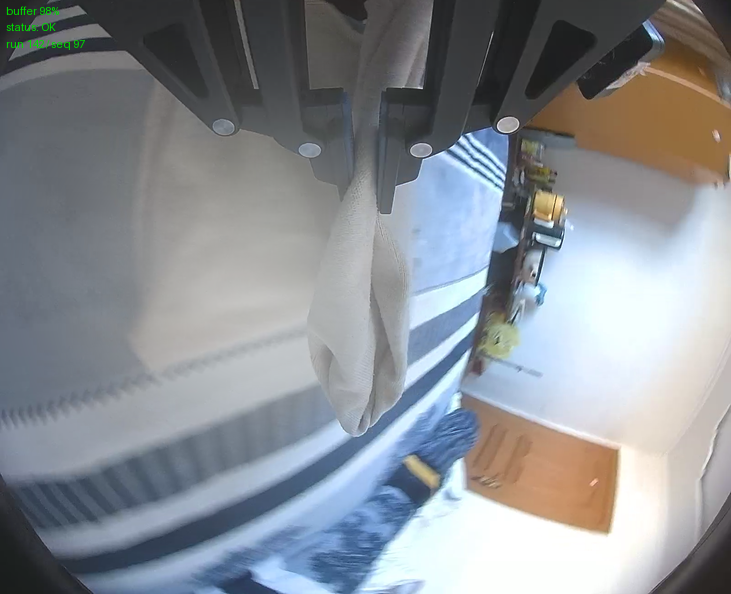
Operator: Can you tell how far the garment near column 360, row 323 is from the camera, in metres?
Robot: about 0.13 m
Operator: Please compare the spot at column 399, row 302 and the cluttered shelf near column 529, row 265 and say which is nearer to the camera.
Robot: the spot at column 399, row 302
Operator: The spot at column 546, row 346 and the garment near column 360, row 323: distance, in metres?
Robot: about 2.38 m
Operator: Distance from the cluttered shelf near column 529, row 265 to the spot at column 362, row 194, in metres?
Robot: about 1.67 m
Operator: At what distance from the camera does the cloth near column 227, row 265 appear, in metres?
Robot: about 0.20 m
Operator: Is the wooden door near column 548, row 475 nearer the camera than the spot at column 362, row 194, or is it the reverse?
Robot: the spot at column 362, row 194
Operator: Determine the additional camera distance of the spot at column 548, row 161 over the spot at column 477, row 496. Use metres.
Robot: about 0.25 m
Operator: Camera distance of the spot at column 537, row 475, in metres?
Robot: about 1.48 m
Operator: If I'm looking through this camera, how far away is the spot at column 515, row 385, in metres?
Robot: about 2.18 m
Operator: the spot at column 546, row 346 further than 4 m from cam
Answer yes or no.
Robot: no
